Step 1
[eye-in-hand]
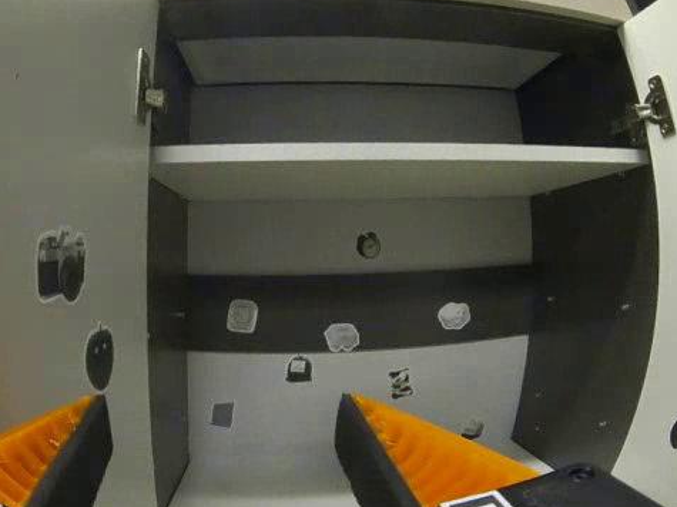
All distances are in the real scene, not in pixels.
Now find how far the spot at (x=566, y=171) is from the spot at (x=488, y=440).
51 cm
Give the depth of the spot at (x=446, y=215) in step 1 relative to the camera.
67 cm
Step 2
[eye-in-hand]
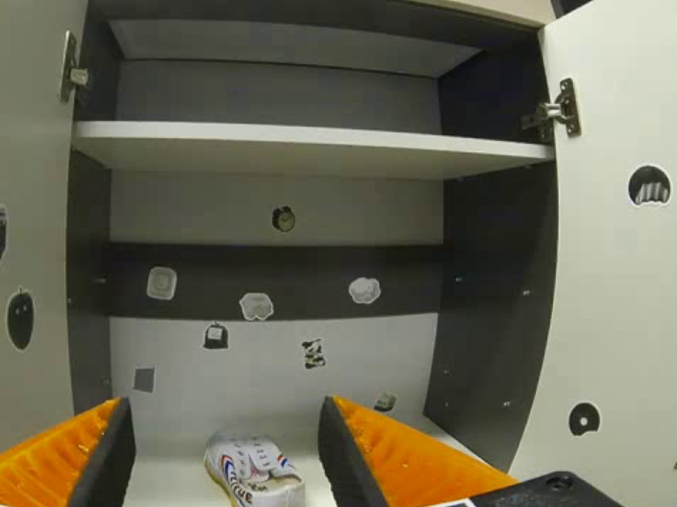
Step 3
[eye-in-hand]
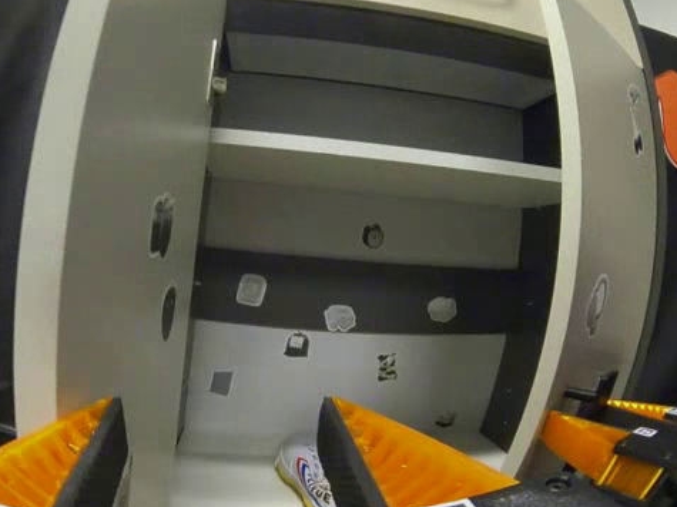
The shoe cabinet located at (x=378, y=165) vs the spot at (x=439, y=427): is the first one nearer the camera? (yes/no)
yes
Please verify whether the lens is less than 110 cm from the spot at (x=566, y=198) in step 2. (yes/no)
yes
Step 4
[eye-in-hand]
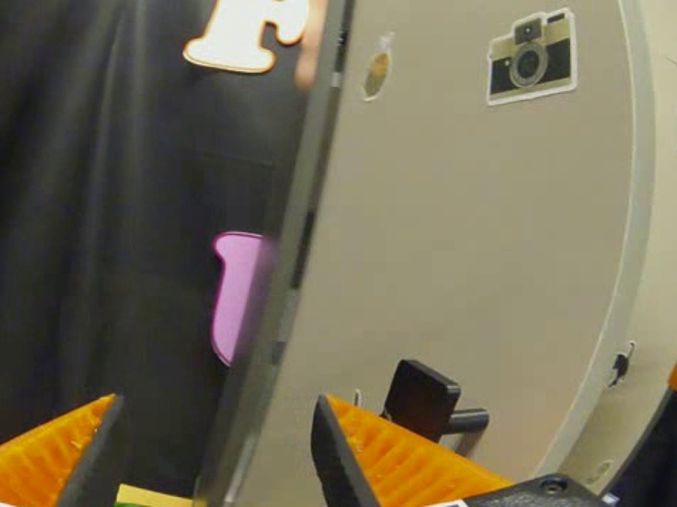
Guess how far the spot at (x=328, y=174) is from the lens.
31 cm
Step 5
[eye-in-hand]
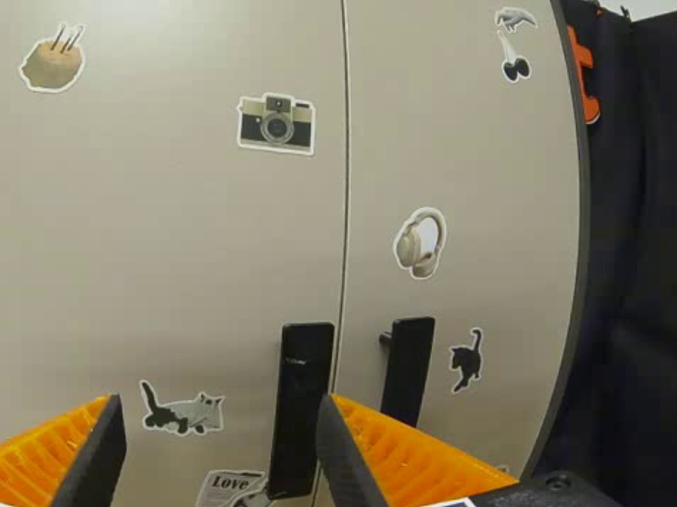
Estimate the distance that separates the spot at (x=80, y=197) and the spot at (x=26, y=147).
4 cm
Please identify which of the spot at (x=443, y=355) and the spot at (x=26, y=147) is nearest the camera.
the spot at (x=26, y=147)
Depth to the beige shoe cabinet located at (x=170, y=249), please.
22 cm
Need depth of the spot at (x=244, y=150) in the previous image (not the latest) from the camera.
76 cm
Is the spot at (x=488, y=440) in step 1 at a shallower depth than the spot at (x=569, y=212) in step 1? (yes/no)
no
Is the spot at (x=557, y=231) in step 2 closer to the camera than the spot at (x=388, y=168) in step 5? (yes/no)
no
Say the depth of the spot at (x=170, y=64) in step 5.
21 cm
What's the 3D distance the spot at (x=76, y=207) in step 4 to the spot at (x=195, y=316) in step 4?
31 cm
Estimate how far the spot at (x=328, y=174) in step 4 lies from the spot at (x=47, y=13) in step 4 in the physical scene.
56 cm
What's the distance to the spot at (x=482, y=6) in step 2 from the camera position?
43 cm
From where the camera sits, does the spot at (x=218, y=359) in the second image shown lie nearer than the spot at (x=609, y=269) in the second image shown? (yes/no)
no
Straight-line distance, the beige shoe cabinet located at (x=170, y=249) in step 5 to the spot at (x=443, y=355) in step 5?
19 cm
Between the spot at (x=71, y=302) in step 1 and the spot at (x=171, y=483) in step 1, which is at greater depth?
the spot at (x=171, y=483) in step 1
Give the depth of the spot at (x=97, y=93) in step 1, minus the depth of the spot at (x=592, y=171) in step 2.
-20 cm
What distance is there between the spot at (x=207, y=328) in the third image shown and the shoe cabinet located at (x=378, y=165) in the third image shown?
43 cm
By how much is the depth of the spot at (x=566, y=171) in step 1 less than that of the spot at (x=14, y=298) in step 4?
14 cm
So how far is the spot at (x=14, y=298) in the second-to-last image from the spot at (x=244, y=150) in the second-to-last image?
48 cm
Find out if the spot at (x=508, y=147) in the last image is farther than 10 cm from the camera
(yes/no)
yes
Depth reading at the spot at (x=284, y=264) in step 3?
72 cm
